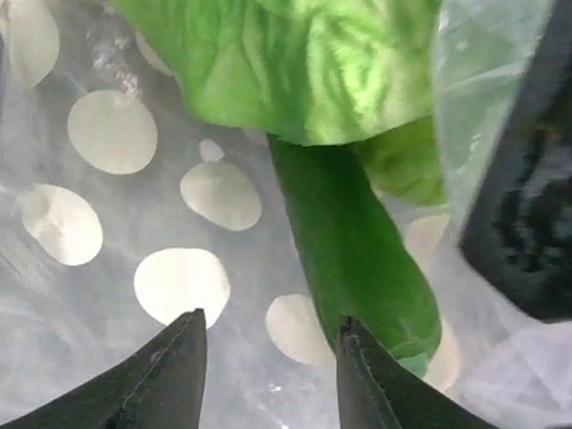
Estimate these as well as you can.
How far apart are pixel 294,274 and pixel 17,387 in real space, point to point?
(1) 0.20 m (2) 0.11 m
(2)
How far apart are pixel 561,343 and pixel 58,412 in real space, point to point?
(1) 0.27 m (2) 0.10 m (3) 0.17 m (4) 0.44 m
(1)
How far apart are pixel 22,125 and pixel 61,171 in real space, point to point?
0.02 m.
Quick one: pixel 294,274 or pixel 58,412, which is farther out from the camera?
(1) pixel 294,274 (2) pixel 58,412
(1)
